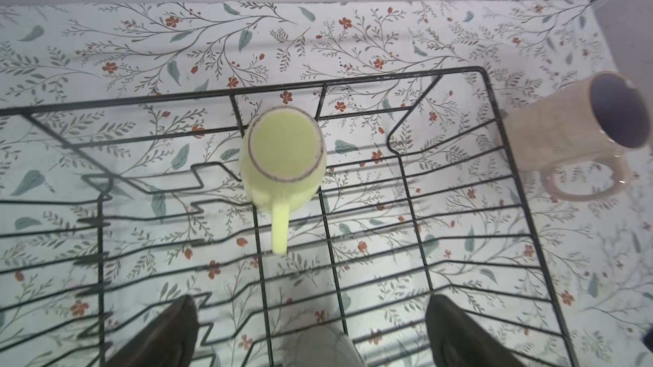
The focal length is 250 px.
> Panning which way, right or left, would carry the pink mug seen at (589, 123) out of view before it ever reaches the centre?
left
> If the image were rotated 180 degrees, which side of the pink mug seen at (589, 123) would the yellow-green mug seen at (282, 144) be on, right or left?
right
